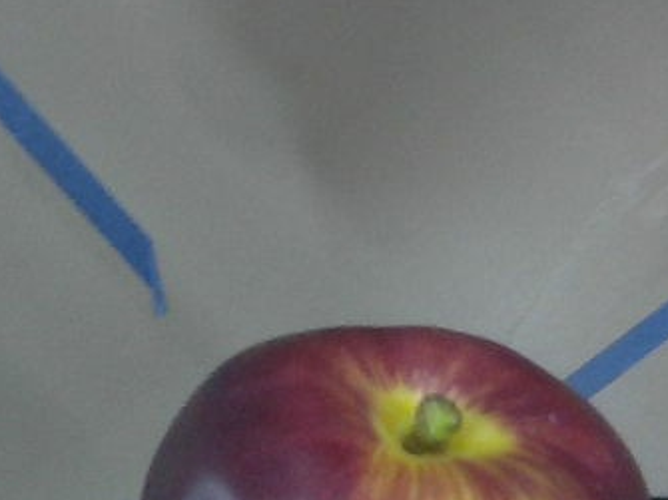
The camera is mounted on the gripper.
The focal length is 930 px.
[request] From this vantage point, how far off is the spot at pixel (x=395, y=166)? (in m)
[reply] 0.261 m.
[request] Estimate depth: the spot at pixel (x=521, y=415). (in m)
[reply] 0.134 m.
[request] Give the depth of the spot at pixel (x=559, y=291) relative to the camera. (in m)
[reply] 0.273 m.
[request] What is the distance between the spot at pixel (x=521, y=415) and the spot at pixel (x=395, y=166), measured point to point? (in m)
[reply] 0.136 m.
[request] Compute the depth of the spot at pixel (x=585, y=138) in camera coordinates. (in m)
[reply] 0.261 m.
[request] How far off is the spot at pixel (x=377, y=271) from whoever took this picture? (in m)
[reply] 0.270 m.
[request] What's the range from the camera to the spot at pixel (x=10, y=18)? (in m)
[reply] 0.246 m.
